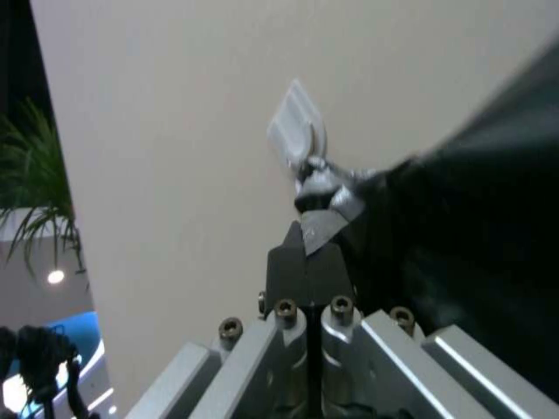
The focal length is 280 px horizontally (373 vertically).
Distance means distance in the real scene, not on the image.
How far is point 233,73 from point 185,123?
9.5cm

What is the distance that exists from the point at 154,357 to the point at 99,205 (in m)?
0.301

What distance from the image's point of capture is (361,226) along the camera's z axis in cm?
13.9

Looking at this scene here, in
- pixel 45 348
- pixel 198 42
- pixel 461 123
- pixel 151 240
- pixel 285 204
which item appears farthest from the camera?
pixel 45 348

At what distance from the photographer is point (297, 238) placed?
0.456ft

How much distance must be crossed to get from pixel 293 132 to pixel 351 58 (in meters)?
0.056

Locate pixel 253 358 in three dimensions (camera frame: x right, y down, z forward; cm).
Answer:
(-0.7, 2.9, 7.5)

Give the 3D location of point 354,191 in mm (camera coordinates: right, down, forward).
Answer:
(38, -7, 146)

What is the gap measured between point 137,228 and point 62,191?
0.976m

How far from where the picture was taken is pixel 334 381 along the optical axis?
0.092 metres

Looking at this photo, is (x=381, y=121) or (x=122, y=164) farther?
(x=122, y=164)

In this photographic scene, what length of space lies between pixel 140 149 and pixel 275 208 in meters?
0.297

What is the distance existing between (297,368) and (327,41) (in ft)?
0.527

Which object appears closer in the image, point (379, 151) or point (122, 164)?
point (379, 151)

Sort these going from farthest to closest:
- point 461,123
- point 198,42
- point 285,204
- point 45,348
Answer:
point 45,348
point 198,42
point 285,204
point 461,123

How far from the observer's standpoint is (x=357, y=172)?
17.8 cm

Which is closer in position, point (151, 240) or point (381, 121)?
point (381, 121)

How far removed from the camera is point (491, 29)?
0.132 m

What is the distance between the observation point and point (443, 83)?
146mm

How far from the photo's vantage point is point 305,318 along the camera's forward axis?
0.101 metres

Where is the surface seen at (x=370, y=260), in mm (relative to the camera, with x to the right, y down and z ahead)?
(44, 18, 139)

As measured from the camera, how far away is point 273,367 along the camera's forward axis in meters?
0.081

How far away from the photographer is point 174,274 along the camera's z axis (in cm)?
36.1
